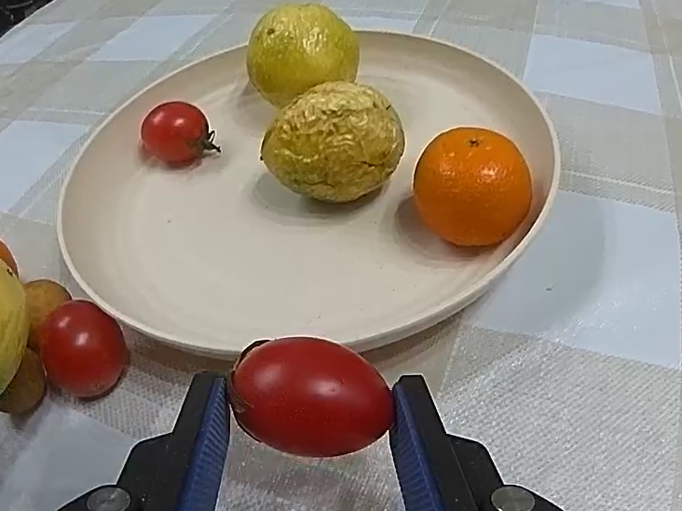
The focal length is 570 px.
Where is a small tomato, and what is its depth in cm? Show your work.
Position in the image: (174, 133)
Opposite edges: (139, 150), (207, 119)
Size in pixels = √((207 − 139)² + (150 − 119)²) = 75 px
Physical size ≈ 3.4 cm
Depth = focal length × physical size / size in pixels = 570 × 3.4 / 75 = 25.8 cm
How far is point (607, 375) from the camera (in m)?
0.16
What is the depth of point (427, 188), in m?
0.19
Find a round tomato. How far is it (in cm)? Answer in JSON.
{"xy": [83, 349], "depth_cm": 17.0}
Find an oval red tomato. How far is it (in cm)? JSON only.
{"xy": [311, 396], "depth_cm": 10.8}
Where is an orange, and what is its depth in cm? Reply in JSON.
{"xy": [472, 186], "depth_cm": 17.8}
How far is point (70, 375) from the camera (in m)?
0.17
